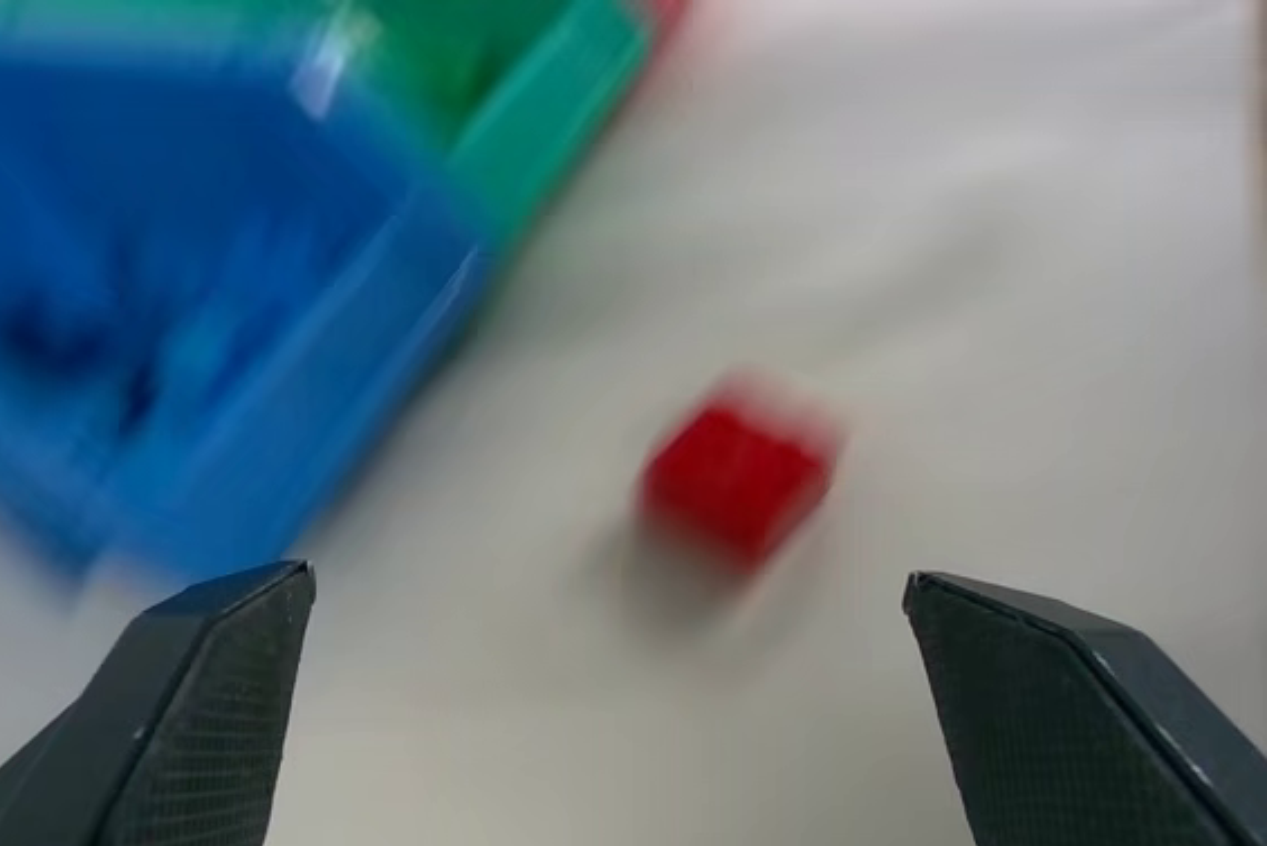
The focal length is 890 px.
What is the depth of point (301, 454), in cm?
20.0
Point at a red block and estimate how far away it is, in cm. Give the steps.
Location: (741, 472)
Edges: (702, 546), (775, 404)
Size in pixels = sqrt((775 - 702)^2 + (546 - 404)^2) = 160 px
Physical size ≈ 3.6 cm
Distance from the camera = focal length * physical size / size in pixels = 890 * 3.6 / 160 = 20.0 cm
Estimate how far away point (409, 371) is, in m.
0.22
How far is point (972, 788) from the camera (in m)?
0.09
